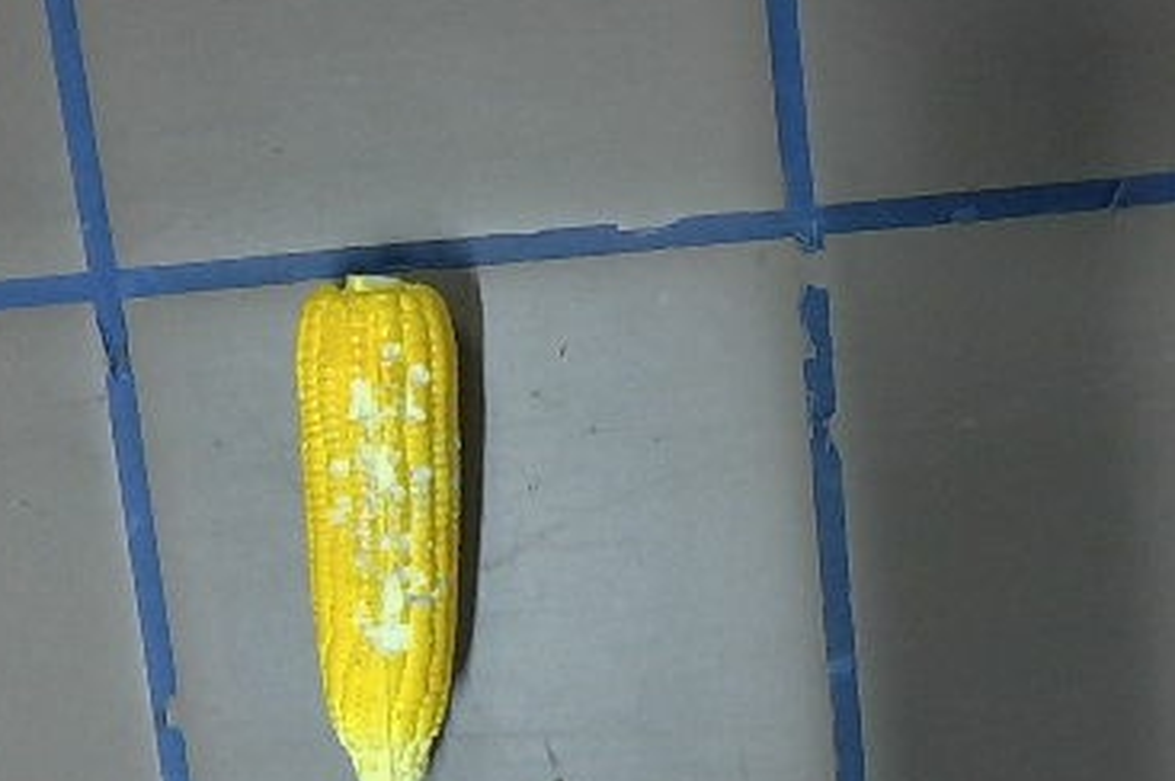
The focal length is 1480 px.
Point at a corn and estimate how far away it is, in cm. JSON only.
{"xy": [376, 366], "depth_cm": 45.8}
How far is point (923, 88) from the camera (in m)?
0.48
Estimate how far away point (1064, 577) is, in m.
0.51
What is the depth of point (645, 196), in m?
0.49
